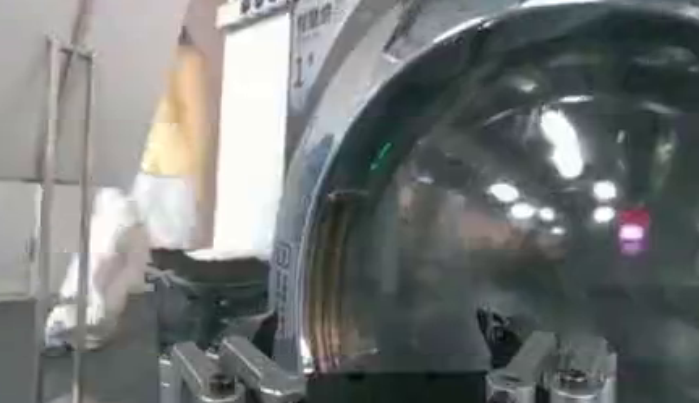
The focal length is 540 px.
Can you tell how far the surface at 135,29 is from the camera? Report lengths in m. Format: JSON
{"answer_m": 1.5}

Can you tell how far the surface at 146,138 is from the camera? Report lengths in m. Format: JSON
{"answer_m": 1.6}

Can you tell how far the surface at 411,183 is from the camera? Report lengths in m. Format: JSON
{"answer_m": 0.5}

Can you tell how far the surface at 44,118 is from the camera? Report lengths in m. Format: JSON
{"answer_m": 1.4}

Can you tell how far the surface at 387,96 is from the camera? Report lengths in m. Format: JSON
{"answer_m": 0.5}

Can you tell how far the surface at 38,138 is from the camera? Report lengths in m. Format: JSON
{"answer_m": 1.4}

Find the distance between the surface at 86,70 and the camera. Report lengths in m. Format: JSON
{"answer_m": 1.4}

